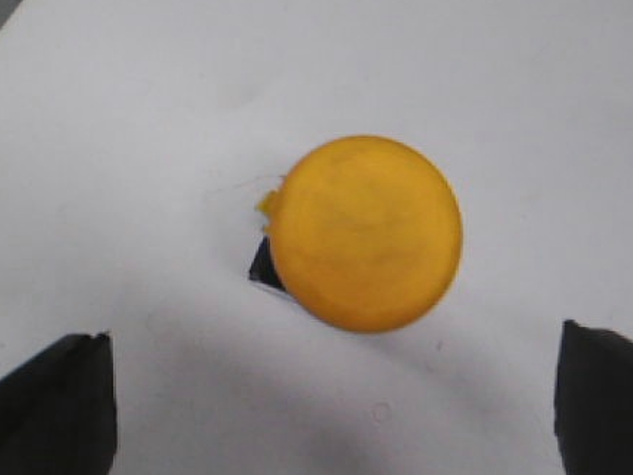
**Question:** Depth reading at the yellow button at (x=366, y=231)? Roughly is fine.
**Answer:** The camera is 139mm from the yellow button at (x=366, y=231).

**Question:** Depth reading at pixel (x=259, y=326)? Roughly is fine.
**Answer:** The camera is 209mm from pixel (x=259, y=326).

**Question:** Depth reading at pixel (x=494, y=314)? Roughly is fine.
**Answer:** The camera is 218mm from pixel (x=494, y=314).

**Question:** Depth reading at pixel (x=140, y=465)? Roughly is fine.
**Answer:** The camera is 199mm from pixel (x=140, y=465).

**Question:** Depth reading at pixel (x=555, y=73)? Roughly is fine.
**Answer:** The camera is 231mm from pixel (x=555, y=73).

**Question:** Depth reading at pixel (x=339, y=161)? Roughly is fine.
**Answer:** The camera is 140mm from pixel (x=339, y=161).

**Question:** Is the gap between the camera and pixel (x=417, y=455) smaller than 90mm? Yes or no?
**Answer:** No.

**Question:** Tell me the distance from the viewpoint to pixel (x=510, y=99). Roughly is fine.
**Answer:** 228mm, roughly.

